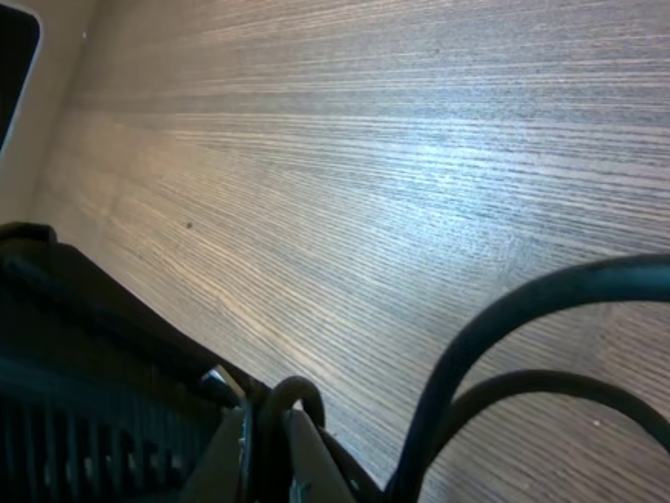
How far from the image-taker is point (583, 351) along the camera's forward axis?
0.600 ft

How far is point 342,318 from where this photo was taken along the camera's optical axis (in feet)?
0.820

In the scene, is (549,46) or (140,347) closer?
(140,347)

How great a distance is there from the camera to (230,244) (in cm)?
32.0

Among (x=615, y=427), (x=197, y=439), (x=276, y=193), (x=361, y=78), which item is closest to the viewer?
(x=197, y=439)

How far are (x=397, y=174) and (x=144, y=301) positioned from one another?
0.233m

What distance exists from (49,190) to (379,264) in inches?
19.92

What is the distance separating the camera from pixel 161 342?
109 mm

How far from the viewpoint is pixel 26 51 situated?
4.18 inches

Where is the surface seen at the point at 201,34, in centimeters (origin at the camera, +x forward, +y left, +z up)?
(40.7, 11.3, 18.3)

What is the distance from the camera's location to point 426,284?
0.226 m

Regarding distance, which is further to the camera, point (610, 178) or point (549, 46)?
point (549, 46)

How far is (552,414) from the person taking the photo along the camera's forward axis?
7.25 inches

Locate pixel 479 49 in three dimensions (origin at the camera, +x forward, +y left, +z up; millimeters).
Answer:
(235, -64, 91)

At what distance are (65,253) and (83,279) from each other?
0.013m

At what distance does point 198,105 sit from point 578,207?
291 millimetres

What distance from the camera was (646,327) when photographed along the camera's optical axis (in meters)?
0.173

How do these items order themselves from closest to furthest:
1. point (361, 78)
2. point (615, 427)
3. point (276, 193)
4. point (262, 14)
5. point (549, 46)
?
1. point (615, 427)
2. point (549, 46)
3. point (361, 78)
4. point (276, 193)
5. point (262, 14)

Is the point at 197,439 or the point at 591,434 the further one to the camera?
the point at 591,434

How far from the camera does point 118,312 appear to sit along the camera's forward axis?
110 mm

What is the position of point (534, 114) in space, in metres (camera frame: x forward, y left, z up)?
(0.212, -0.079, 0.056)

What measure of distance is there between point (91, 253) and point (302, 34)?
0.295 meters

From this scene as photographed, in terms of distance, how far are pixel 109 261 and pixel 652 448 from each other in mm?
403
